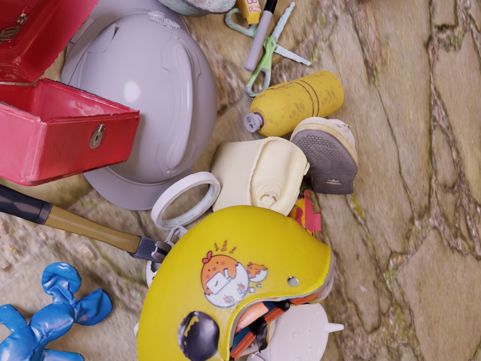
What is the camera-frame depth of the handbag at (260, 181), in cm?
60.1
